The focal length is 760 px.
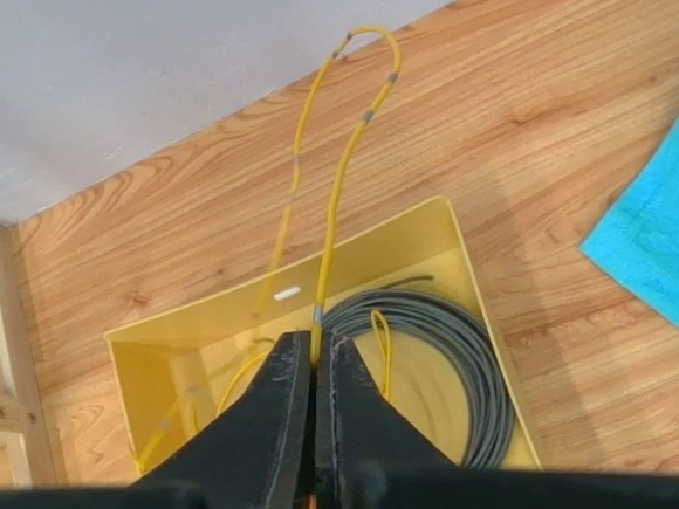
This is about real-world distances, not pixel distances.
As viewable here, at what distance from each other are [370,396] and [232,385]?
313 mm

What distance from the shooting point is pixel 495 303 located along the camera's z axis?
1.268ft

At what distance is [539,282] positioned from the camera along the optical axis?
38.3 cm

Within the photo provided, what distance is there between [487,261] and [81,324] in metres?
0.248

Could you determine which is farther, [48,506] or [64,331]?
[64,331]

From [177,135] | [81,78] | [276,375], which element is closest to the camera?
[276,375]

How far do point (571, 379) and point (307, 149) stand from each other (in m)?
0.197

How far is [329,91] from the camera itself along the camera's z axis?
45.3 centimetres

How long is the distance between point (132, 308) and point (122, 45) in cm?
15.6

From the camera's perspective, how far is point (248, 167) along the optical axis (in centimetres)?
45.5

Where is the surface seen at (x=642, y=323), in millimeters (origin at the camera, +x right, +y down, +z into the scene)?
(143, 33, 363)

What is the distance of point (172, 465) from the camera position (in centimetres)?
8.3

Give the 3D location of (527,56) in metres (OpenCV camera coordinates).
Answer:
(0.103, -0.109, 0.421)

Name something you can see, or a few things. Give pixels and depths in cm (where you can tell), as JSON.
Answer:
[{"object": "yellow cable", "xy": [334, 203]}, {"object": "yellow tray", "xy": [398, 227], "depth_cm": 35.4}]

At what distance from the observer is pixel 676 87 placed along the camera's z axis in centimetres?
39.0

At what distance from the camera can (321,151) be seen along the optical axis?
1.455ft

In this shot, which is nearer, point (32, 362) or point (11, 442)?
point (11, 442)

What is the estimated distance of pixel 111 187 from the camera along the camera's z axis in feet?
1.582
